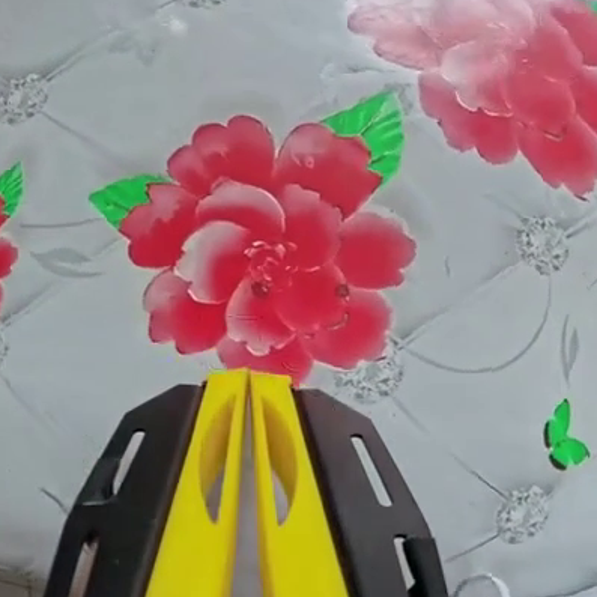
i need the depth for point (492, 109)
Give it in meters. 0.241 meters
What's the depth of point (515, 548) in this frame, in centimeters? 21.0 centimeters
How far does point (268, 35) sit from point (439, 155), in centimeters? 12.1 centimeters
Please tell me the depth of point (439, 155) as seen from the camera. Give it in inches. 9.2 inches
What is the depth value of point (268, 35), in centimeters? 23.1 centimeters
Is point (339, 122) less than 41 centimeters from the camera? yes
